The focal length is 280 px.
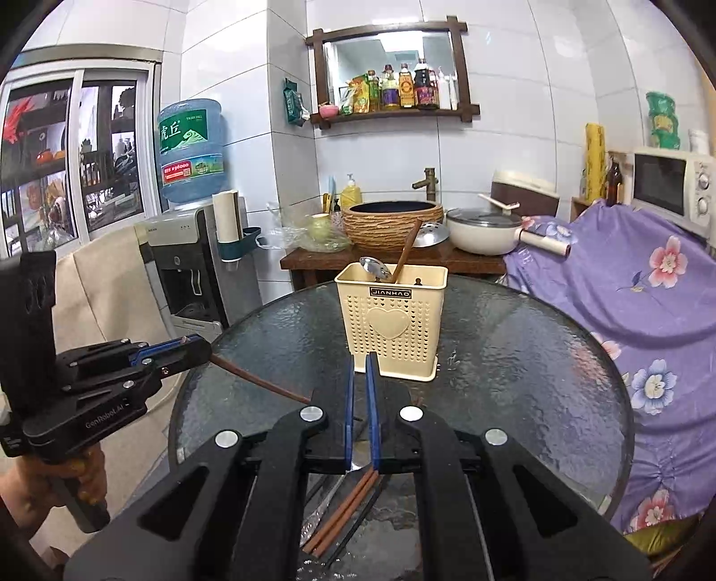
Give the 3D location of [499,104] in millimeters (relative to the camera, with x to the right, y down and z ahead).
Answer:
(660, -858, 941)

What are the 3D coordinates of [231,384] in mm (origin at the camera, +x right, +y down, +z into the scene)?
(-210, 160, 406)

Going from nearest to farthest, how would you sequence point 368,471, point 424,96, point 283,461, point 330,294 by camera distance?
1. point 283,461
2. point 368,471
3. point 330,294
4. point 424,96

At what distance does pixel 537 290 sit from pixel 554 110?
0.96 metres

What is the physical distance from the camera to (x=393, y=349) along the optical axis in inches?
15.18

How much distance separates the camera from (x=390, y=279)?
388 mm

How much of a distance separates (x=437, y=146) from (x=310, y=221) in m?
0.69

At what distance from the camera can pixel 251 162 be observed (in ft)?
3.06

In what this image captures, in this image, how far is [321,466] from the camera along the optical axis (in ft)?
0.22

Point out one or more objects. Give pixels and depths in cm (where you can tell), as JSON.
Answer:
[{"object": "cream perforated utensil holder", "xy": [394, 329], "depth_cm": 36.5}, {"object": "brown wooden chopstick", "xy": [263, 383]}, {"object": "metal spoon", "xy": [320, 510], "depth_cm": 21.5}]

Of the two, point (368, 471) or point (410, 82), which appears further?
point (410, 82)

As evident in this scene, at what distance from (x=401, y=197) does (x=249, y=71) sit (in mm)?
903

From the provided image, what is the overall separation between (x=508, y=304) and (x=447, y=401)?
337mm

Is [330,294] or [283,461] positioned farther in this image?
[330,294]

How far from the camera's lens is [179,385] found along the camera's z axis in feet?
3.36

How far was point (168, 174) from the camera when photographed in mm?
752

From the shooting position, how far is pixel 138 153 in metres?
0.78

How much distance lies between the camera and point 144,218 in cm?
89.4
